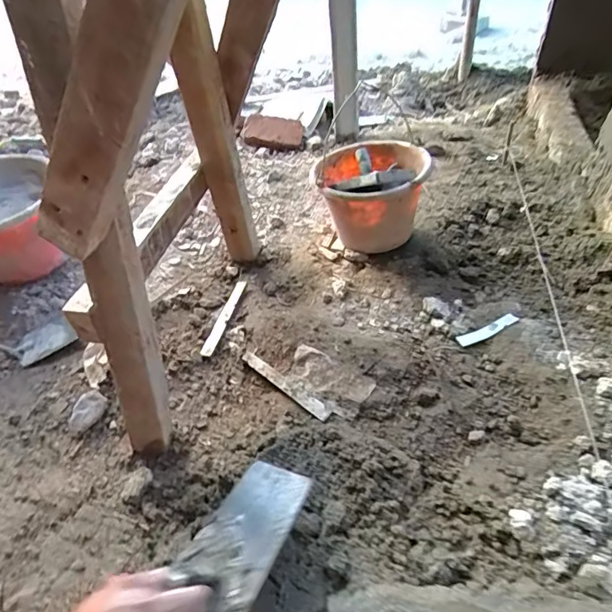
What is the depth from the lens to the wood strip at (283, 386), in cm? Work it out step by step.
Edge pixels: (245, 352), (328, 417)
Physical size parallel to the image plane ≈ 17.4 cm
Apparent size = sqrt((328 - 245)^2 + (417 - 352)^2) = 105 px
Focal length ≈ 470 px
Depth = focal length * physical size / apparent size = 470 * 17.4 / 105 = 77.9 cm
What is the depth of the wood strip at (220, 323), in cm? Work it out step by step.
Edge pixels: (243, 280), (204, 357)
Physical size parallel to the image plane ≈ 16.5 cm
Apparent size = sqrt((243 - 204)^2 + (357 - 280)^2) = 86 px
Depth = focal length * physical size / apparent size = 470 * 16.5 / 86 = 90.2 cm
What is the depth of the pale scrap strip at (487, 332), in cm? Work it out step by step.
Edge pixels: (458, 344), (518, 317)
Physical size parallel to the image plane ≈ 11.4 cm
Apparent size = sqrt((518 - 458)^2 + (344 - 317)^2) = 66 px
Depth = focal length * physical size / apparent size = 470 * 11.4 / 66 = 81.2 cm
